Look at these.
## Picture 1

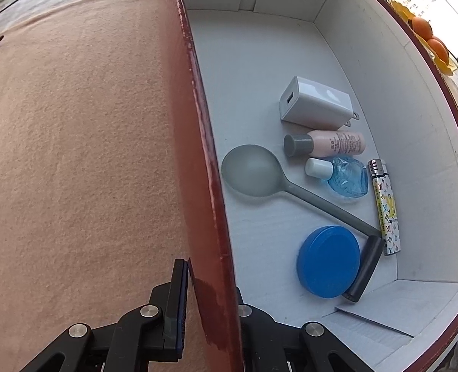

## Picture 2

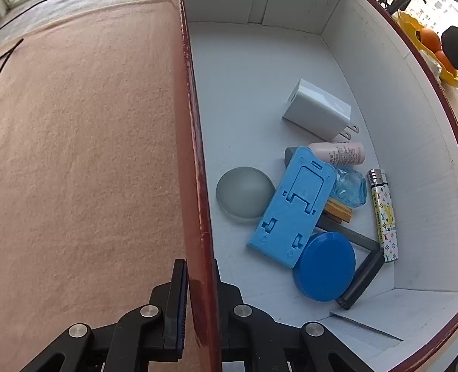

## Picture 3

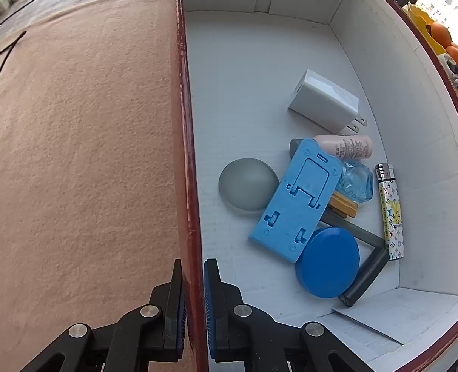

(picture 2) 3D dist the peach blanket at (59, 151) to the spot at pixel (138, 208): 8.5 cm
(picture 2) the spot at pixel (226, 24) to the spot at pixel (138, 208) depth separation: 6.9 cm
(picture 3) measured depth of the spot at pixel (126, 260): 13.6 cm
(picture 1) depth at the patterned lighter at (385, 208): 16.3 cm
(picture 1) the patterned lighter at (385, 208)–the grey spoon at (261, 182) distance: 11.4 cm
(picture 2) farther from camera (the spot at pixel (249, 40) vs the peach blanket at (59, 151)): the spot at pixel (249, 40)
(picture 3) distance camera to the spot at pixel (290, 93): 18.4 cm
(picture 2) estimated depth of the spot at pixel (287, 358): 6.2 cm
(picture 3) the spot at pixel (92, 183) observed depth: 14.4 cm
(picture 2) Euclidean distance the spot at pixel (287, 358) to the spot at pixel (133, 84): 21.1 cm
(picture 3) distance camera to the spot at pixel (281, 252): 14.0 cm
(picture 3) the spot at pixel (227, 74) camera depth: 18.0 cm
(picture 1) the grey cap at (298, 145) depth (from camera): 15.3 cm
